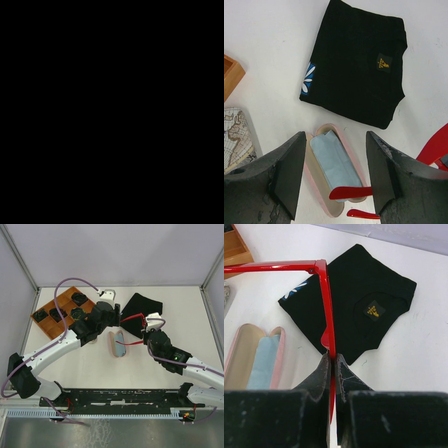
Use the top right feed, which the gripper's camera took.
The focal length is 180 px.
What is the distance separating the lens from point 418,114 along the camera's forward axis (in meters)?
0.429

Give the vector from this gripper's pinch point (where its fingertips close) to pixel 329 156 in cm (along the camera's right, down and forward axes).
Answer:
(-1.3, 7.0, 21.4)

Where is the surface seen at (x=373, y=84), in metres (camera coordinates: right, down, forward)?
(0.084, -0.062, 0.410)

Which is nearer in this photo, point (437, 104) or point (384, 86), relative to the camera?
point (384, 86)

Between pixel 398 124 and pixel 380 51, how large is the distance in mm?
180

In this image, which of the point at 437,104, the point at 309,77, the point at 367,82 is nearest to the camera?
the point at 309,77

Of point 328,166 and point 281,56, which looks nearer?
point 328,166

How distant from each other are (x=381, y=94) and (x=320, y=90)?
13.6cm

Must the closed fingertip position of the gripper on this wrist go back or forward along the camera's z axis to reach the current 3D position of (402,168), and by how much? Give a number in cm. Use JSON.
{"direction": "back", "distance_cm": 7.5}

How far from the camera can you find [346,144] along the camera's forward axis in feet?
1.112

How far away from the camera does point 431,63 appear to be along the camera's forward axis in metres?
0.470

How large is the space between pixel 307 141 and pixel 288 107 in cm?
8.4

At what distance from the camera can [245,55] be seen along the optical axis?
401 millimetres

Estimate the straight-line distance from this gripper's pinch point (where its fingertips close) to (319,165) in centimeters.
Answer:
23.6

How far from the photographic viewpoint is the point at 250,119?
1.216ft

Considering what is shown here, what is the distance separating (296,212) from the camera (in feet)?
1.121

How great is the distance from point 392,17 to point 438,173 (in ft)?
1.586

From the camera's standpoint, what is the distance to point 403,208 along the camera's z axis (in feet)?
0.217

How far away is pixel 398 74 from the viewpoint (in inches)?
16.97

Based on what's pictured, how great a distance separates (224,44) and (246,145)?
23.6 cm

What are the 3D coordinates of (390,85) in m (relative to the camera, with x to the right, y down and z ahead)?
(0.127, -0.061, 0.419)

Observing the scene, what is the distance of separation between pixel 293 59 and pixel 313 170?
247 mm

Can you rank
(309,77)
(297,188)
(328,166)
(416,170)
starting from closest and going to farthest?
(416,170)
(297,188)
(328,166)
(309,77)

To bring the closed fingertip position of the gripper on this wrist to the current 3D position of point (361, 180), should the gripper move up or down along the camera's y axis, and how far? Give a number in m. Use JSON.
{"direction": "down", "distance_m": 0.105}

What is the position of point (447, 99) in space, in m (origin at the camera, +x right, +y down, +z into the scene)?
(0.280, -0.032, 0.451)

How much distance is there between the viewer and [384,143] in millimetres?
113

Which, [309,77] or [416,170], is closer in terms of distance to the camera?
[416,170]
